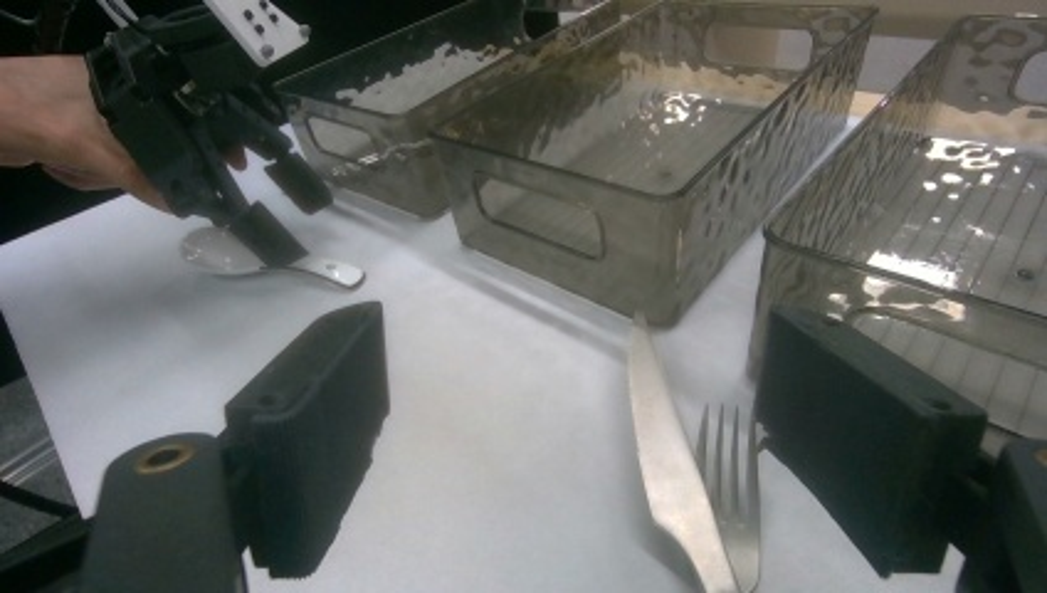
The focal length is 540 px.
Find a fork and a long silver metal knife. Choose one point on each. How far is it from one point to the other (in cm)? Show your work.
Fork: at (732, 495), depth ~ 19.6 cm
Long silver metal knife: at (677, 497), depth ~ 18.6 cm
Gap in the image plane ~ 2.3 cm
Depth gap = 19.6 - 18.6 = 1.0 cm
Distance = sqrt(gap in the image plane**2 + depth gap**2) = sqrt(2.3**2 + 1.0**2) = 2.5 cm
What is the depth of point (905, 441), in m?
0.067
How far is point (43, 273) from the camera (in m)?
0.390
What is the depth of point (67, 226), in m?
0.441
